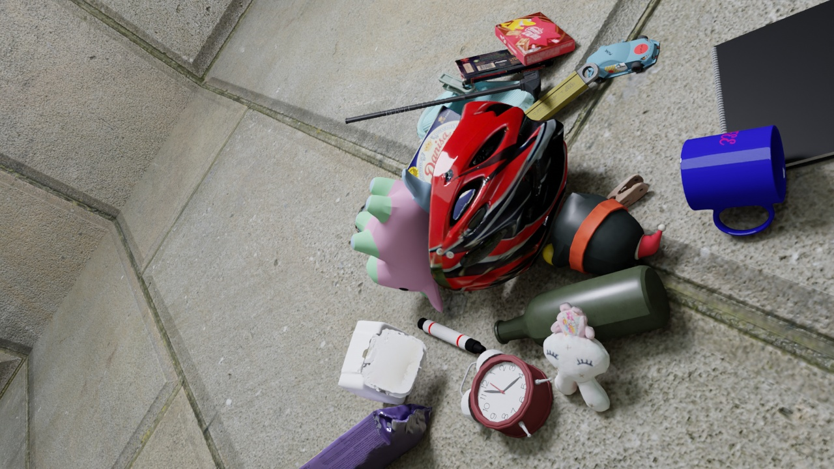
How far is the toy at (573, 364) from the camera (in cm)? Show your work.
Edge pixels: (563, 303), (600, 412)
Real size ≈ 12.7 cm
Size in the image = √((600 − 563)² + (412 − 303)²) = 115 px
Focal length ≈ 600 px
Depth = focal length × real size / size in the image = 600 × 12.7 / 115 = 66.3 cm
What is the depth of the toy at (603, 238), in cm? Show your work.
Edge pixels: (552, 224), (657, 251)
Real size ≈ 12.9 cm
Size in the image = √((657 − 552)² + (251 − 224)²) = 108 px
Depth = focal length × real size / size in the image = 600 × 12.9 / 108 = 71.7 cm
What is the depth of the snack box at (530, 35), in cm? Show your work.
Edge pixels: (495, 26), (574, 48)
Real size ≈ 13.9 cm
Size in the image = √((574 − 495)² + (48 − 26)²) = 82 px
Depth = focal length × real size / size in the image = 600 × 13.9 / 82 = 101.7 cm
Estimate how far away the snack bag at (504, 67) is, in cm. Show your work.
Edge pixels: (463, 79), (553, 59)
Real size ≈ 15.5 cm
Size in the image = √((553 − 463)² + (79 − 59)²) = 92 px
Depth = focal length × real size / size in the image = 600 × 15.5 / 92 = 101.1 cm
